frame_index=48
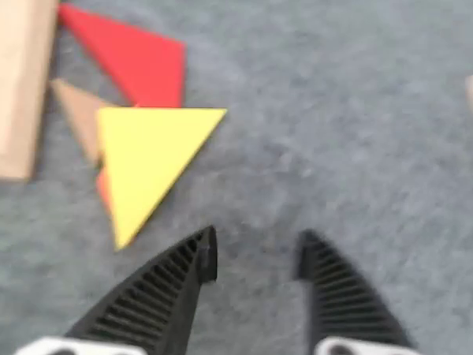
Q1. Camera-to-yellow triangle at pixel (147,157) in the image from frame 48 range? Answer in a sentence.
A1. The camera is 18 cm from the yellow triangle at pixel (147,157) in the image from frame 48.

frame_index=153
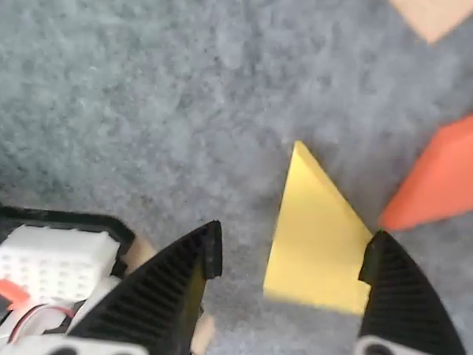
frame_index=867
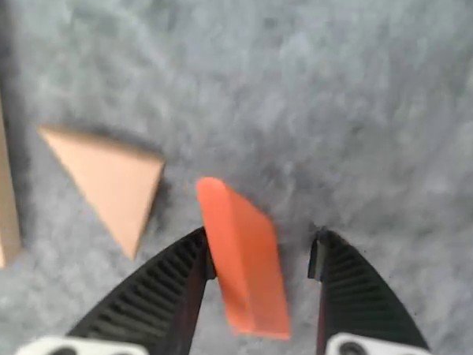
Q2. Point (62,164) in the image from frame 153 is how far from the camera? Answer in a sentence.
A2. It's 14 cm away.

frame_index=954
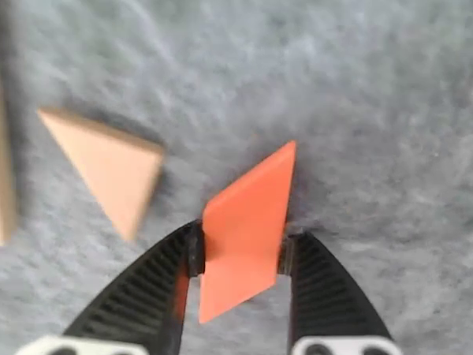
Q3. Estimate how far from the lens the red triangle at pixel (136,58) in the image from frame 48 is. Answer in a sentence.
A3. It's about 20 cm away.

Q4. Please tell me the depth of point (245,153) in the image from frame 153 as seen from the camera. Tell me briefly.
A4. Looks like 12 cm.

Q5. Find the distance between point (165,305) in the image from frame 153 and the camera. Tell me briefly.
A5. Close to 9 cm.

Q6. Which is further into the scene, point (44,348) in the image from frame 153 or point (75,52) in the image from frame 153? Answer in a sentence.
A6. I think point (75,52) in the image from frame 153.

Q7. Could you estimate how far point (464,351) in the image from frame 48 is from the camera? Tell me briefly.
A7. About 26 cm.

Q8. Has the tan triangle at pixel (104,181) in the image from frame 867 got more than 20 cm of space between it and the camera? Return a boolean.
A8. false

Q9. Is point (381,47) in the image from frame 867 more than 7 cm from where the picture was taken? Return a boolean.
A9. true

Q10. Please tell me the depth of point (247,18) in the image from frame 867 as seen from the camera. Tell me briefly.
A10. About 9 cm from the camera.

